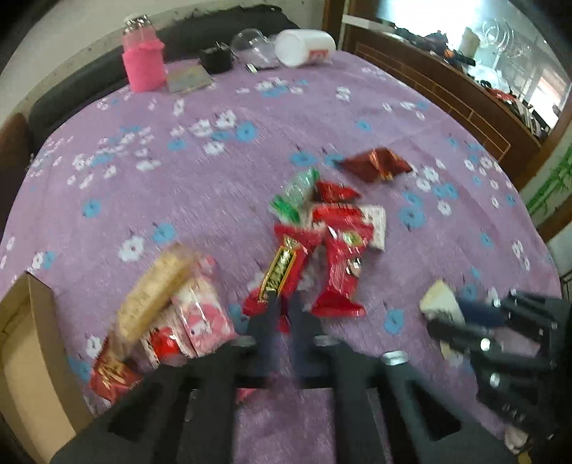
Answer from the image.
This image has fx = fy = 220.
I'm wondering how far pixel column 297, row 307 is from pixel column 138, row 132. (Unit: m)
0.305 metres.

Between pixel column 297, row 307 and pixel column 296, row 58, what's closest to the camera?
Pixel column 297, row 307.

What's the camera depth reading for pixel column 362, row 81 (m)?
0.332 metres.

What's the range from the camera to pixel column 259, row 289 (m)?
0.137 metres.

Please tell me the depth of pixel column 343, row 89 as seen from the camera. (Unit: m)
0.302 metres.

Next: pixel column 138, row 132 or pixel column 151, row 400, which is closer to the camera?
Pixel column 151, row 400.

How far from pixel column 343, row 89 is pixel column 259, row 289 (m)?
0.354 metres.

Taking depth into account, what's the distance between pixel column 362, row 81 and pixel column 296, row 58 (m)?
0.139 metres.

